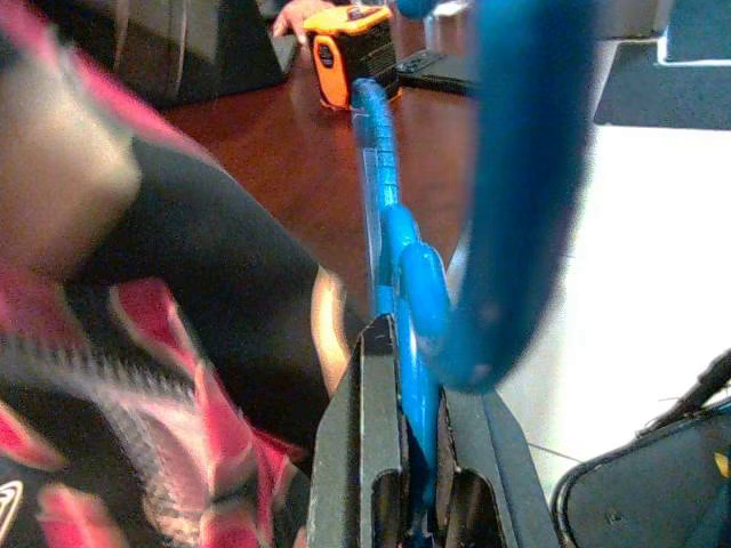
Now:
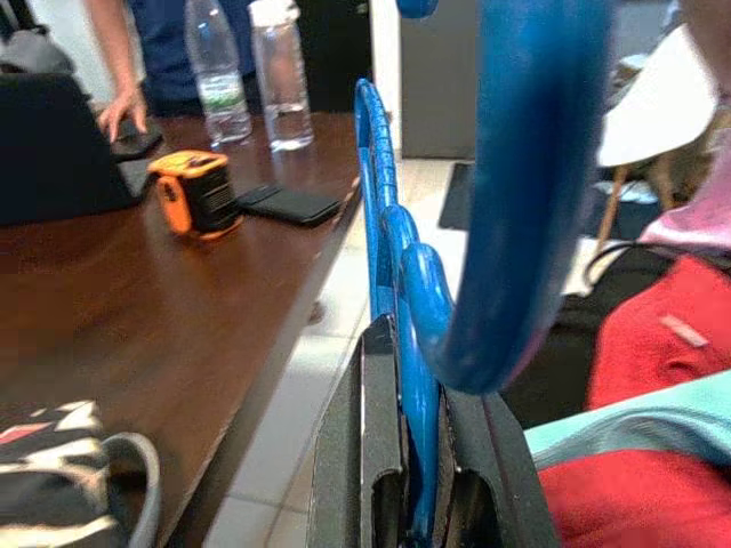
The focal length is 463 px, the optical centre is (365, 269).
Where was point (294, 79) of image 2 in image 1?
out of view
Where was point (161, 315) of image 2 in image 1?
[324, 198]
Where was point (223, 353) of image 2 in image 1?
hidden
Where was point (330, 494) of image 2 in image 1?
on the gripper
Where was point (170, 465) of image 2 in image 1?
hidden
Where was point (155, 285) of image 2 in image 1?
[314, 166]
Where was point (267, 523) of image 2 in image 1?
hidden
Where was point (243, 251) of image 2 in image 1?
[409, 128]
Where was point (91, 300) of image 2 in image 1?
[248, 181]
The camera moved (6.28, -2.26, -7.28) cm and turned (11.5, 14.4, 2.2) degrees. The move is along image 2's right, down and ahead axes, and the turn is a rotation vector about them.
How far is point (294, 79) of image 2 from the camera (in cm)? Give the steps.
Same point in image 1: out of view, so can't triangulate
Estimated depth: about 76.9 cm
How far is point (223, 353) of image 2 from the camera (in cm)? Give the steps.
Same point in image 1: hidden, so can't triangulate
Estimated depth: about 36.7 cm
